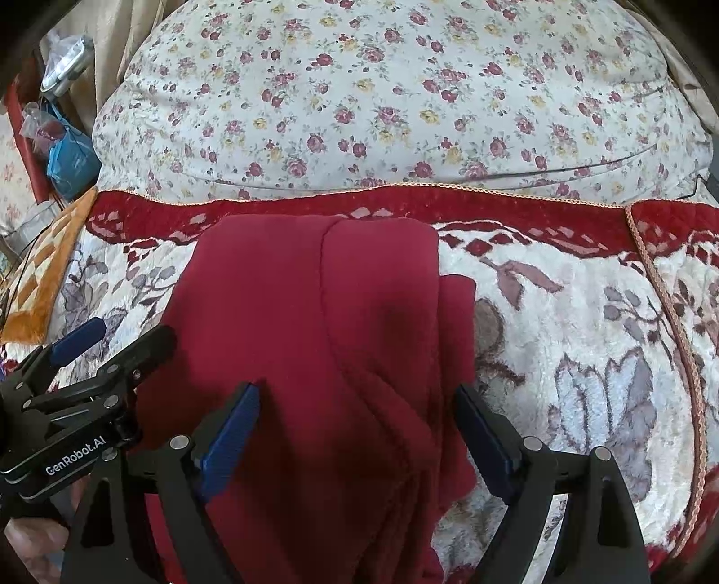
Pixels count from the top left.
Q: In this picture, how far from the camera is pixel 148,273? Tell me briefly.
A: Estimated at 0.293 m.
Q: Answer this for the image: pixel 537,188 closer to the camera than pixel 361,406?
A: No.
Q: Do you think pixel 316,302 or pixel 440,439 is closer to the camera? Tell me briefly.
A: That would be pixel 440,439.
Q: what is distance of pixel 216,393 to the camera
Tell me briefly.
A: 0.112 m from the camera.
